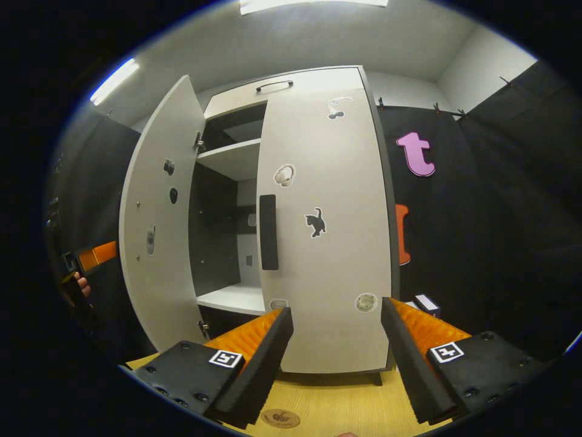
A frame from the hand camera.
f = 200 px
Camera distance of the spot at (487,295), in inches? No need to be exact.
Approximately 20 inches

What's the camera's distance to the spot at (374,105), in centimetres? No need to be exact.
Approximately 37 centimetres

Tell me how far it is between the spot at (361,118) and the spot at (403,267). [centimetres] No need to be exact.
Approximately 72 centimetres

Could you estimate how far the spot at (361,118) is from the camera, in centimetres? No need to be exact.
Approximately 37 centimetres

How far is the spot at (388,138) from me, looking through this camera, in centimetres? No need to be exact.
Approximately 80 centimetres

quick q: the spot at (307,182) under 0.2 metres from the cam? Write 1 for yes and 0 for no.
0

